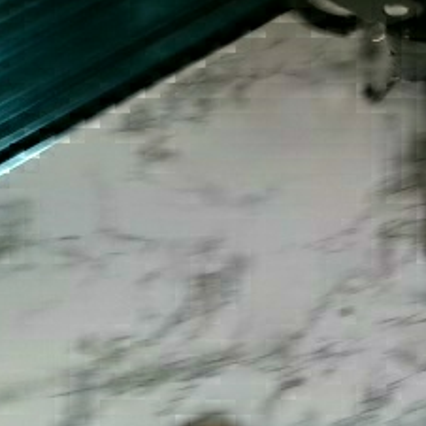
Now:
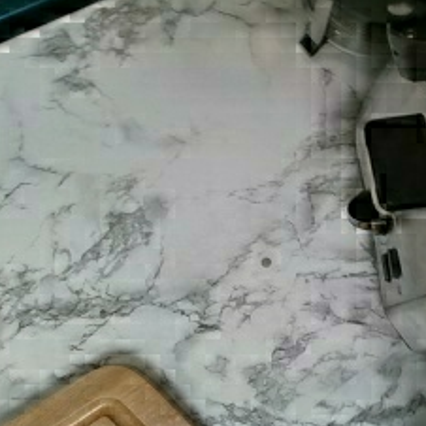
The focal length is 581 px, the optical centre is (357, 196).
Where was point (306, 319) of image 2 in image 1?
[390, 368]
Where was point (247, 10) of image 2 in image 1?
[310, 68]
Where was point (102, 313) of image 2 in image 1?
[190, 376]
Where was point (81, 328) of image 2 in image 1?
[171, 393]
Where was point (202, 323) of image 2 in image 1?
[288, 379]
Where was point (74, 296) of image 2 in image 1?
[163, 361]
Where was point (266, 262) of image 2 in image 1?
[345, 312]
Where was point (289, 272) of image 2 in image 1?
[368, 320]
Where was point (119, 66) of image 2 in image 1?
[197, 134]
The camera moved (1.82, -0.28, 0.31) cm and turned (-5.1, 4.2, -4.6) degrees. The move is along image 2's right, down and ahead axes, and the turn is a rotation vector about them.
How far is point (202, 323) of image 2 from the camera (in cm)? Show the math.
Same point in image 1: (288, 379)
Lens distortion: small
Corrected for the turn = (288, 379) rotated by (5.1, -4.2, 4.6) degrees = (234, 318)
Parallax in x = 234 - 202 = 32 px
Pixels from centre = 234 - 357 = -123 px
Depth = (focal length · move right - pixels from centre · move ahead) / parallax = (581 · 1.82 - (-123) · 0.31) / 32 = (1057.42 - (-38.13)) / 32 = 1095.55 / 32 = 34.2 cm
